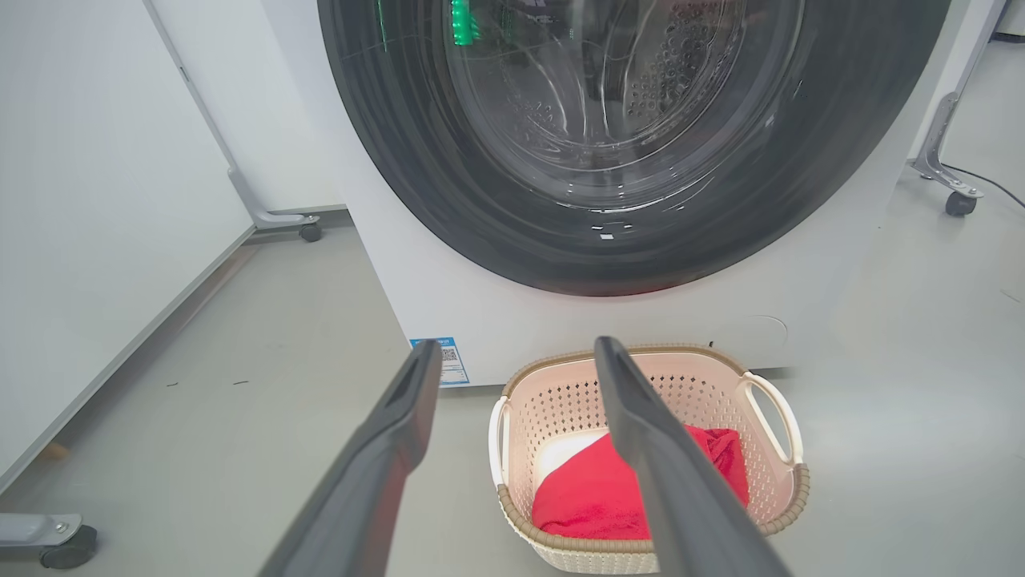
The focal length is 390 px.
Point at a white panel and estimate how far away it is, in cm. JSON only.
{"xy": [97, 201], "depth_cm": 63.7}
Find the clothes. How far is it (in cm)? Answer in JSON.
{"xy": [584, 506], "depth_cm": 37.3}
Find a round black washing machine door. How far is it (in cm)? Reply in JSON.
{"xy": [625, 144], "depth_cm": 39.0}
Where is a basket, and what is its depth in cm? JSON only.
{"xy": [560, 401], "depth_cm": 48.9}
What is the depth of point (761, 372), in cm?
55.9
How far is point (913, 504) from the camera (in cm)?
40.2
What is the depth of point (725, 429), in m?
0.425
